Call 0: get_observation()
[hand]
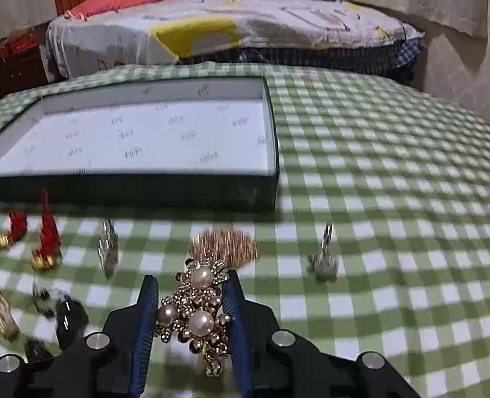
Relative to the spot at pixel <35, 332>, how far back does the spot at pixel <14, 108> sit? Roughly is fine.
0.29 m behind.

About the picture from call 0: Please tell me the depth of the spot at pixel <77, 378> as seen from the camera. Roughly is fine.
It's about 0.05 m away.

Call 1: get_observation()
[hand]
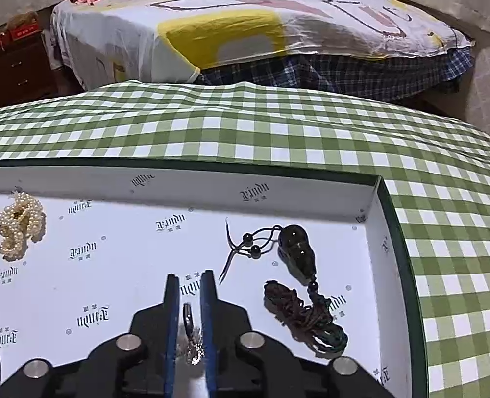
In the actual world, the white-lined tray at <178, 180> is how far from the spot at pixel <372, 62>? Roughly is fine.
About 0.67 m.

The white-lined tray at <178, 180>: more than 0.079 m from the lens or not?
yep

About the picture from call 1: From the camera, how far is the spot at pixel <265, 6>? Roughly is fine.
About 0.49 m.

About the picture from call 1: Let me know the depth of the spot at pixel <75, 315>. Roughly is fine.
Roughly 0.13 m.

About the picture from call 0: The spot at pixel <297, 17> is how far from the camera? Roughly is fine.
It's 0.87 m away.

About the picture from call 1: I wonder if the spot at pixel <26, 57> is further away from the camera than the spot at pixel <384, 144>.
yep

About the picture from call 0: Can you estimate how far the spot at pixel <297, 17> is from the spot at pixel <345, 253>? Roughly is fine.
I get 0.94 m.

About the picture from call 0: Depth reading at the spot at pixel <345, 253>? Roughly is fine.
The depth is 0.19 m.

